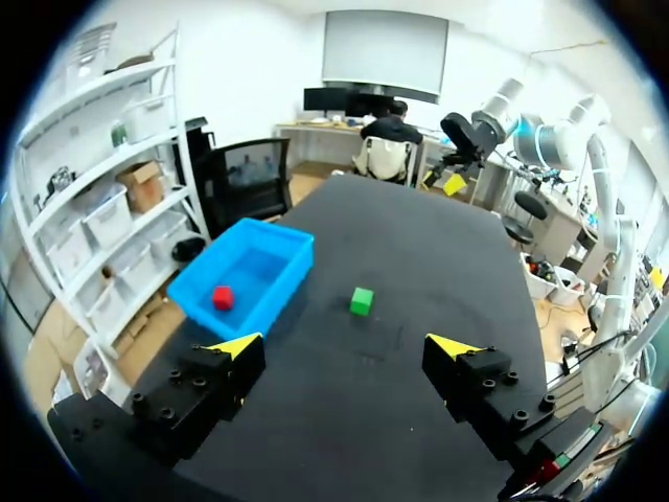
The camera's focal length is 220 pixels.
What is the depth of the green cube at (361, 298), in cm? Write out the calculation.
True size ≈ 4.3 cm
Edge pixels: (358, 314), (364, 288)
Size in the image = sqrt((364 - 358)^2 + (314 - 288)^2) = 27 px
Depth = focal length * true size / size in the image = 220 * 4.3 / 27 = 35.0 cm
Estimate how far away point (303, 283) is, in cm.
40.0
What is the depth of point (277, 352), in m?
0.289
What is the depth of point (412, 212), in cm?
64.7
